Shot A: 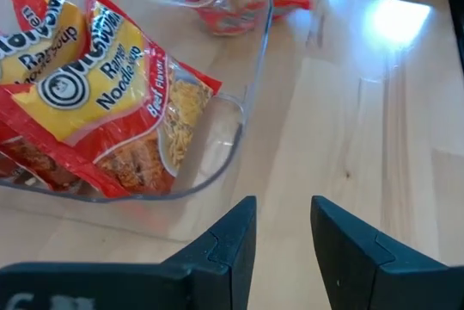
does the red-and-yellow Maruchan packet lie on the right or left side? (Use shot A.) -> Left.
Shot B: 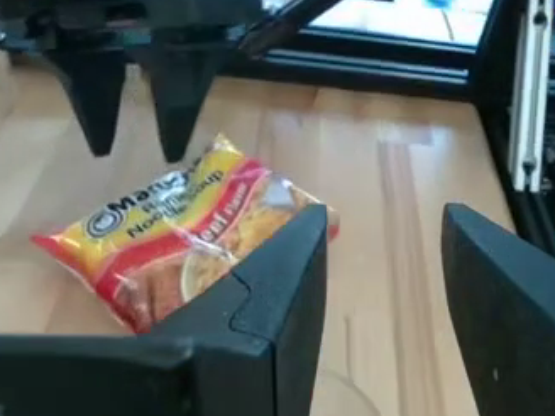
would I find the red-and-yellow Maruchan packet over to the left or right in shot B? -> Left.
